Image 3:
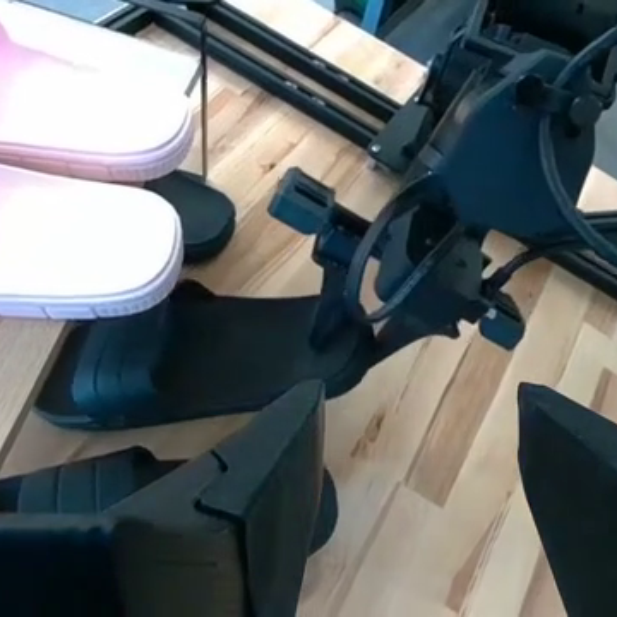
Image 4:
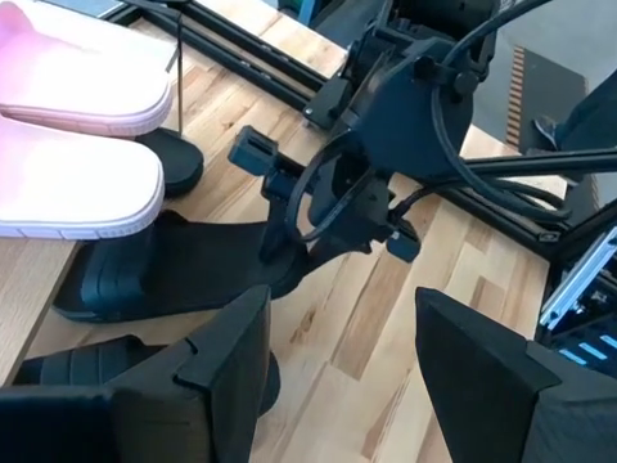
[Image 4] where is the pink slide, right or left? Left
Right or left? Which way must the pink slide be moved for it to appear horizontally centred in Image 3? Right
